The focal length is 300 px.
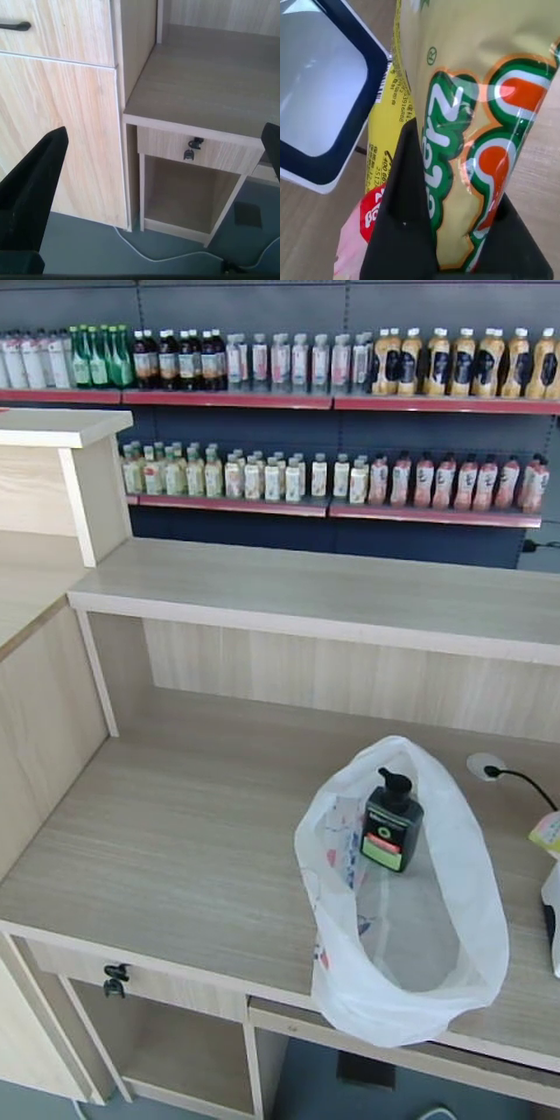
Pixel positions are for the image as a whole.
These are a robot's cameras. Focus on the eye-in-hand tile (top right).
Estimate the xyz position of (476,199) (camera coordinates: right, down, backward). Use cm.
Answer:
(1.2, 1.3, -6.6)

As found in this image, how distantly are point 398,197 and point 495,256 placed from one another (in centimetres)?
2.9

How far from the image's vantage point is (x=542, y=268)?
7.0cm

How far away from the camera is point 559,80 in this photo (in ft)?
1.354

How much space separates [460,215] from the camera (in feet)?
0.221

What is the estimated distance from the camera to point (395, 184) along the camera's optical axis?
0.086m

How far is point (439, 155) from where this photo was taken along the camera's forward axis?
0.220 ft

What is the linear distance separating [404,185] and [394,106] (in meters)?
0.045

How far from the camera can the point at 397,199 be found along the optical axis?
8.3 centimetres

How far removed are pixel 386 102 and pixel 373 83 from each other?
0.177 feet

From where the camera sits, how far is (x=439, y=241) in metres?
0.071

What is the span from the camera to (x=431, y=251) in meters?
0.071

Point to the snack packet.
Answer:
(485, 118)

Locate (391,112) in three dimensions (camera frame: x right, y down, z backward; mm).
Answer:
(-12, -11, -124)
